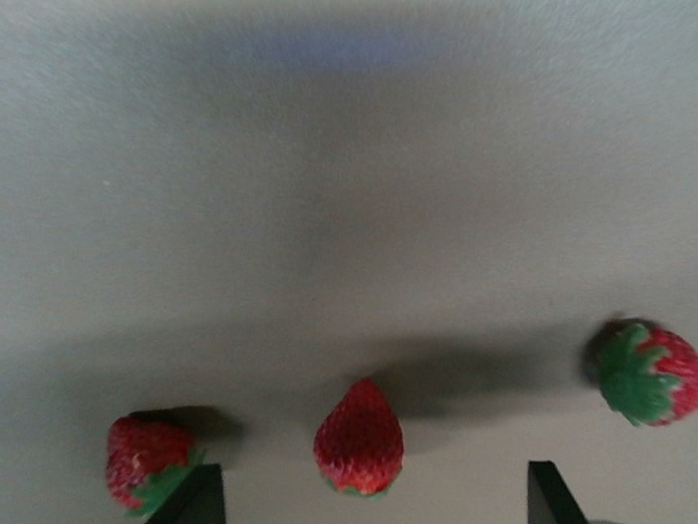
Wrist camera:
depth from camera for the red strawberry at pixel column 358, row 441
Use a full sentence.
Along the camera's viewing axis, the red strawberry at pixel column 358, row 441 is 17.4 cm out.
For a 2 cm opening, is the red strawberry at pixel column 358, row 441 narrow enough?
Nope.
